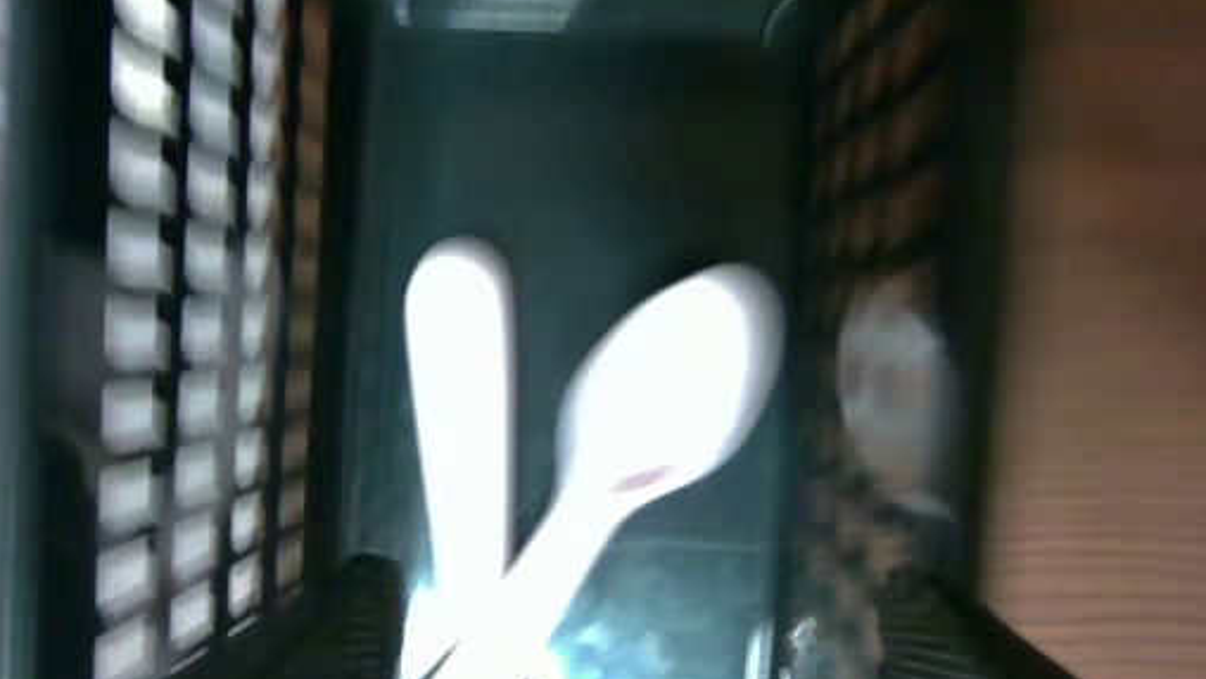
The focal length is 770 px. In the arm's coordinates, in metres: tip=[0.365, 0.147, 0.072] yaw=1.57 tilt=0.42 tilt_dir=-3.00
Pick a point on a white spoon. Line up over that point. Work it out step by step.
White spoon: pixel (663, 402)
Where the gripper would land: (660, 494)
Offset right in the image ≈ 0.001 m
Offset up in the image ≈ 0.020 m
Image right, in the arm's axes = (cos(yaw), sin(yaw)) = (cos(1.57), sin(1.57)) = (0.001, 1.000)
Image up, in the arm's axes = (-sin(yaw), cos(yaw)) = (-1.000, 0.001)
Move = offset right × image right + offset up × image up = 0.001 × (0.001, 1.000) + 0.020 × (-1.000, 0.001) = (-0.020, 0.001) m
Goal = tip + move = (0.365, 0.147) + (-0.020, 0.001) = (0.345, 0.148) m
Distance to move = √((-0.020)² + 0.001²) = 0.02002 m
Lined up before the move (within 0.02 m)? 0.02002 ≥ 0.02, so no
